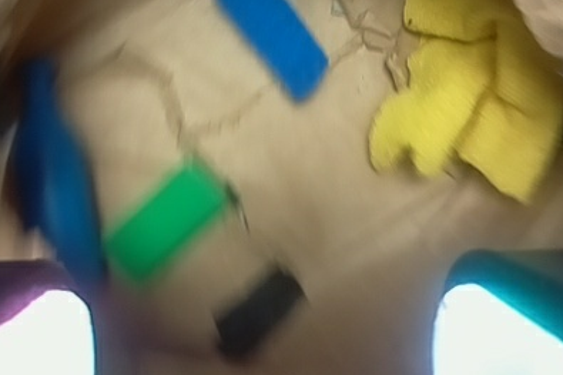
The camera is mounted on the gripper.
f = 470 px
**Question:** Estimate the actual length of the green block near (x=168, y=221). No need to be exact.
**Answer:** Around 67 mm.

**Question:** Hey, how wide's the green block near (x=168, y=221)? No need to be exact.
**Answer:** Around 29 mm.

**Question:** Could you tell me how far apart the blue block near (x=270, y=26) and the green block near (x=168, y=221) really are? No need to be exact.
**Answer:** Around 105 mm.

